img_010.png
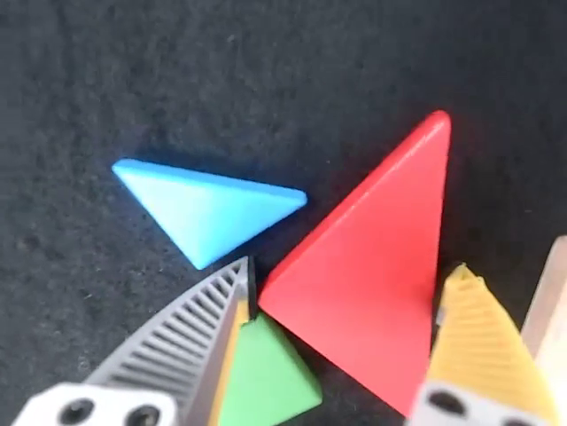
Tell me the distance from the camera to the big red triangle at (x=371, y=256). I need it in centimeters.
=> 10.5 centimetres
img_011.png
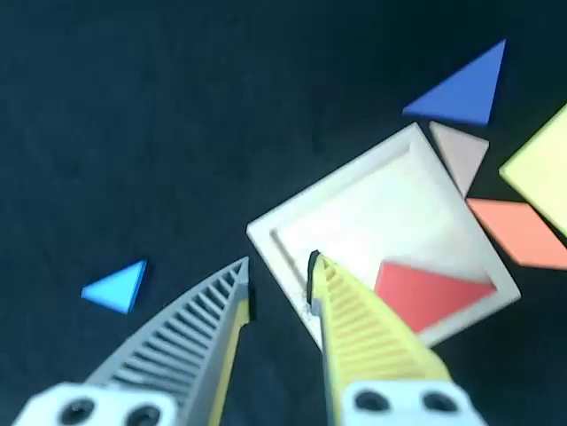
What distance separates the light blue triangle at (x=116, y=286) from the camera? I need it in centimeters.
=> 26.4 centimetres
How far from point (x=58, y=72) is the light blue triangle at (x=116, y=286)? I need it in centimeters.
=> 14.2 centimetres
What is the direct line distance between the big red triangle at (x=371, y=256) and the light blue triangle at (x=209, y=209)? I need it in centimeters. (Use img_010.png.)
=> 4.3 centimetres
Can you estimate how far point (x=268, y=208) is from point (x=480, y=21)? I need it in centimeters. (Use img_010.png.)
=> 6.2 centimetres
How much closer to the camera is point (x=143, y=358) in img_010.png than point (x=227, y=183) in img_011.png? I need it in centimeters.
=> 17.1 centimetres
